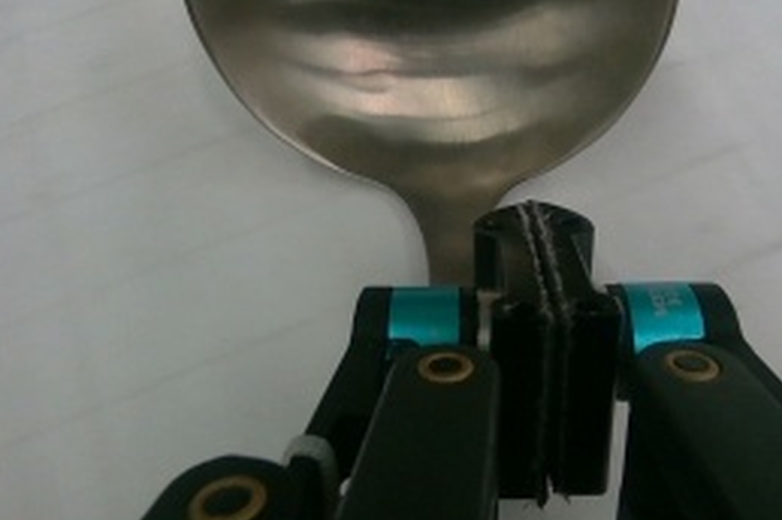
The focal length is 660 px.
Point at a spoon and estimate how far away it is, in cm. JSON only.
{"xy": [430, 10], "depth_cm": 9.7}
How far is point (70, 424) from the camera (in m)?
0.105
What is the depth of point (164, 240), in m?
0.115
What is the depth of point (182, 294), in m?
0.111
